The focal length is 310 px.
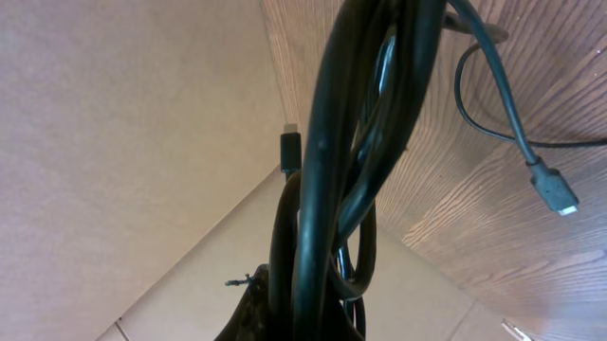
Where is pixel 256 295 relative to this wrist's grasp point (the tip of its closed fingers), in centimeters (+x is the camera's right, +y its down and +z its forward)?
(-1.0, -0.6, -2.4)

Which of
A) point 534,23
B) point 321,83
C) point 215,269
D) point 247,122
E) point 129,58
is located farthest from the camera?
point 215,269

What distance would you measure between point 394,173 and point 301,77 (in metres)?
0.246

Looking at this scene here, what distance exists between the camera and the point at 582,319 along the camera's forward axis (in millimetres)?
507

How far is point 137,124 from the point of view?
0.442 metres

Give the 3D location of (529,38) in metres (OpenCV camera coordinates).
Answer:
(0.185, -0.106, 0.247)

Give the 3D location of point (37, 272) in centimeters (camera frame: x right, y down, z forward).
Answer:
(-42.2, 16.6, 48.8)

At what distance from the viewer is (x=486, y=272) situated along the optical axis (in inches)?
24.38

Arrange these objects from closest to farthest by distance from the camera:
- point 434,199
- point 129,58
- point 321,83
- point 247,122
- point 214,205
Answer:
point 321,83 < point 129,58 < point 434,199 < point 247,122 < point 214,205

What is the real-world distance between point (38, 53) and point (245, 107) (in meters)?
0.343

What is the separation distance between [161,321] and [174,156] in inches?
22.06

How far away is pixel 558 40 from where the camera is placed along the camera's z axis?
0.771ft

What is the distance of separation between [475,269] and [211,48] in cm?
66.2

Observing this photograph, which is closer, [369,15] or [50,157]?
[369,15]

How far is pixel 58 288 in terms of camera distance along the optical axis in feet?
1.814

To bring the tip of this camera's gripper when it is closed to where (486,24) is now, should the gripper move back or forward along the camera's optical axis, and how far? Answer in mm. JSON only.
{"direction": "forward", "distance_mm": 167}

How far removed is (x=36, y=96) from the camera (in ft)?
1.056

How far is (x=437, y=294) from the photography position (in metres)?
0.792

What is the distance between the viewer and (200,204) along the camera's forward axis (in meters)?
0.734

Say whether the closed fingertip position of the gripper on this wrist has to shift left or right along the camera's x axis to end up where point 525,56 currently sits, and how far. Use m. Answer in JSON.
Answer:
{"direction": "right", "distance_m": 0.191}

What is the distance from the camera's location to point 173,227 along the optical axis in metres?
0.711

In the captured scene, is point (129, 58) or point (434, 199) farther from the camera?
point (434, 199)

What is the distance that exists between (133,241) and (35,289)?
162 mm

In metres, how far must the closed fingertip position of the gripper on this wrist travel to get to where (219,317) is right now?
0.864

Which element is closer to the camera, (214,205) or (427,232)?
(427,232)

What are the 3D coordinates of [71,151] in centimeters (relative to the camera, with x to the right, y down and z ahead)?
(-29.4, -2.3, 39.1)

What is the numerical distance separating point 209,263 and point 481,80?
0.826m
